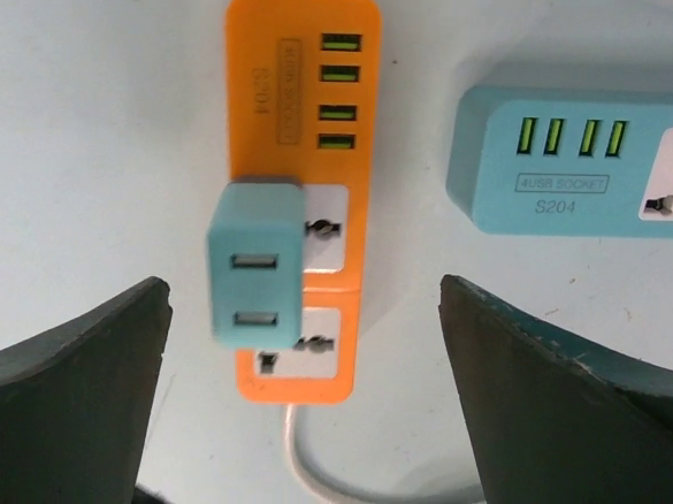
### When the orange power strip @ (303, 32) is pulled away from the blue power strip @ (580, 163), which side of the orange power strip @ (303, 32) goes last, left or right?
right

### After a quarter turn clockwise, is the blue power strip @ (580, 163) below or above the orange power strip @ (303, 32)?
below

